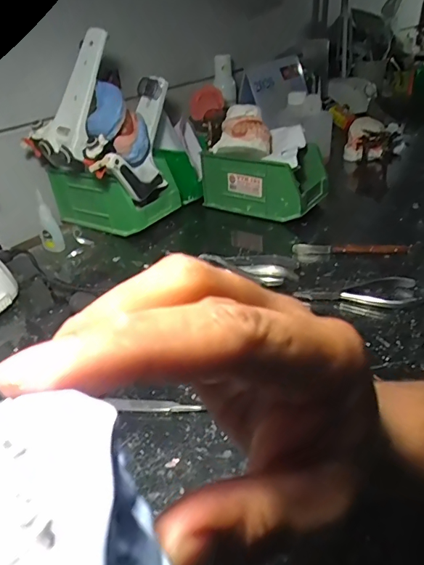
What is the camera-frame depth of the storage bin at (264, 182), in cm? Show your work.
Opposite edges: (202, 189), (327, 180)
Real size parallel to the image plane ~ 19.2 cm
Apparent size = sqrt((327 - 202)**2 + (189 - 180)**2) = 125 px
Focal length ~ 430 px
Depth = focal length * real size / apparent size = 430 * 19.2 / 125 = 66.0 cm
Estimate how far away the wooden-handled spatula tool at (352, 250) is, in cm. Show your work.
Opposite edges: (292, 251), (408, 253)
Real size parallel to the image plane ~ 14.3 cm
Apparent size = sqrt((408 - 292)**2 + (253 - 251)**2) = 116 px
Depth = focal length * real size / apparent size = 430 * 14.3 / 116 = 53.0 cm
